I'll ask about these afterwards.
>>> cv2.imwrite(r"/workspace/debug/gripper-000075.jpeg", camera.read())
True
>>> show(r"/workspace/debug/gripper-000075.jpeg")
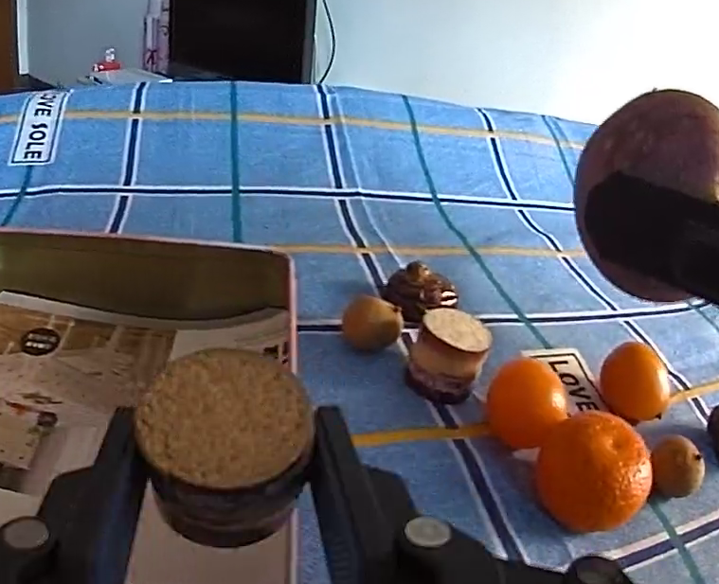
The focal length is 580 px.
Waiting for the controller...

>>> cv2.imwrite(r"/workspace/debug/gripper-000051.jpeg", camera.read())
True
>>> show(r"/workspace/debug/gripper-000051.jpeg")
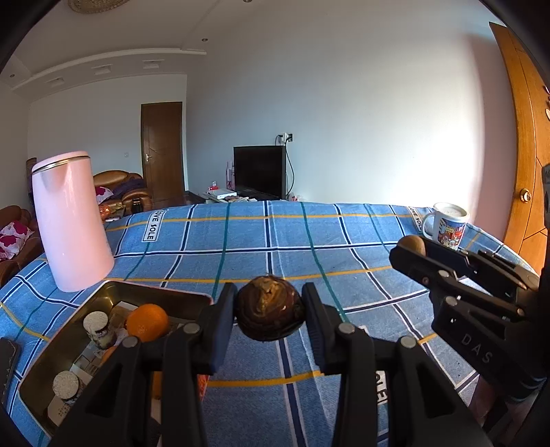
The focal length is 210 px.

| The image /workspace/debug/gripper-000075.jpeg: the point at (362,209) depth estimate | 41.6 cm. |
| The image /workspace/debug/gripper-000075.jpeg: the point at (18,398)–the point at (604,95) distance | 137.5 cm. |
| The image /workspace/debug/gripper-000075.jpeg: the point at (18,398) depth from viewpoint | 20.1 cm. |
